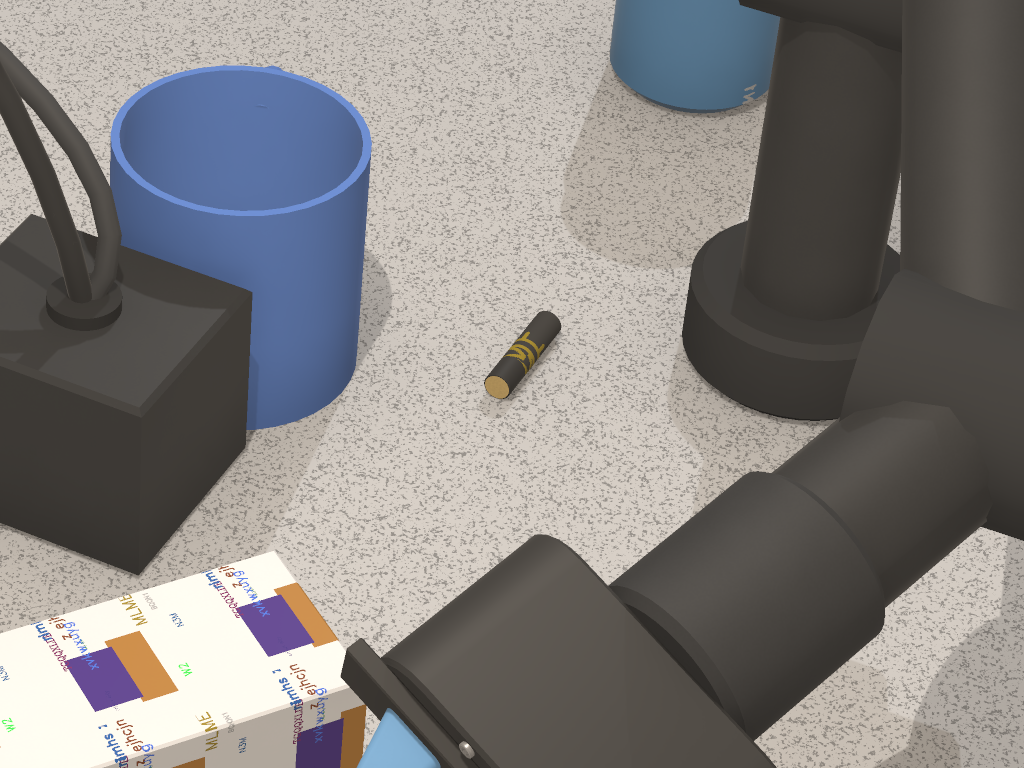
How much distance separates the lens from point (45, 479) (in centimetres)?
111.1

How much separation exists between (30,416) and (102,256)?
0.189 feet

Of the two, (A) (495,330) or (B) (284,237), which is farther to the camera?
(A) (495,330)

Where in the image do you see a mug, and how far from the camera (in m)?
(265, 254), 1.136 m

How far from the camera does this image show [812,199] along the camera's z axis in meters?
1.17

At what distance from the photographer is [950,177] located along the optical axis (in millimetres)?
1004

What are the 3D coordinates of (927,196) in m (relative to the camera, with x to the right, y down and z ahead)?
(0.124, -0.056, 1.007)

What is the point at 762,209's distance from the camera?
1.19 meters

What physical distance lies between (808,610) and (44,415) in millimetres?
290

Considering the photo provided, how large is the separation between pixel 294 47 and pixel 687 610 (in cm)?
51.2

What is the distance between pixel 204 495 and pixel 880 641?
23.4 cm

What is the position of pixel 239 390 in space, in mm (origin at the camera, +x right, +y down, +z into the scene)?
(-93, 2, 1149)

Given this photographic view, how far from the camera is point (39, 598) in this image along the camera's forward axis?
3.636 ft

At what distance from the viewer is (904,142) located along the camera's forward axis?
40.54 inches

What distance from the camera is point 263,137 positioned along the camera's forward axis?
1.21 metres

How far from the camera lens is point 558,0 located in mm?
1416

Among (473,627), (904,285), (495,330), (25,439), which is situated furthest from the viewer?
(495,330)

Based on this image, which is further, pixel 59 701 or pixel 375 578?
pixel 375 578
